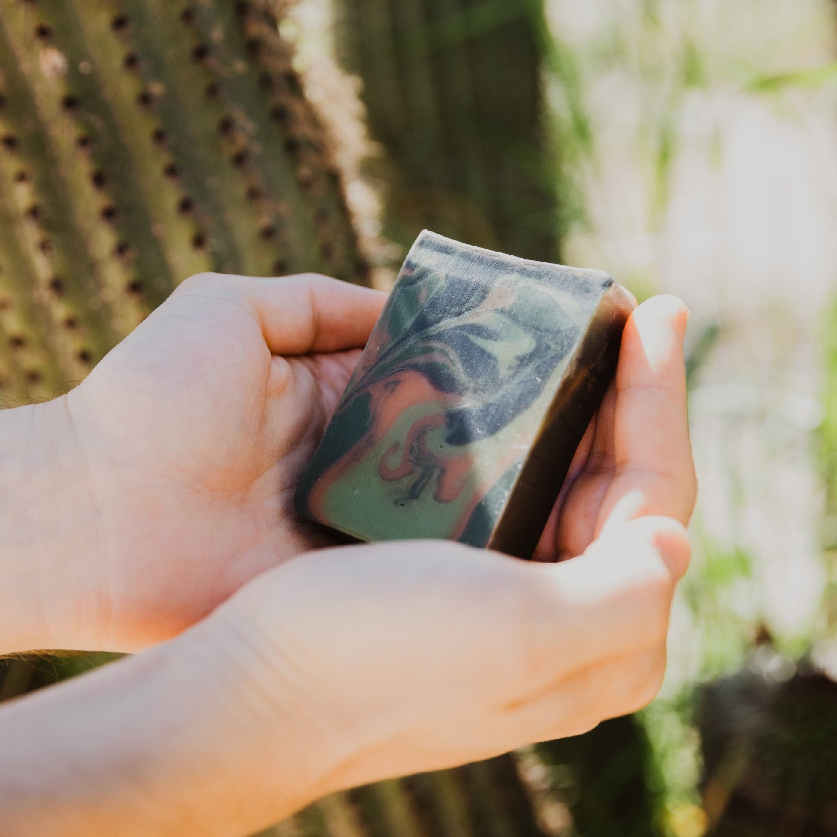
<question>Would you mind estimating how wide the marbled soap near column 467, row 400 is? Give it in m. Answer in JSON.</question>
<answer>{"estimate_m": 0.056}</answer>
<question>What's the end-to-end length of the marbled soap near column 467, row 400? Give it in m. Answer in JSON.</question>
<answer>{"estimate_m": 0.080}</answer>
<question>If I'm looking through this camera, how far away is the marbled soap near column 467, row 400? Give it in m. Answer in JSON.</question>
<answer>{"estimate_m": 0.260}</answer>
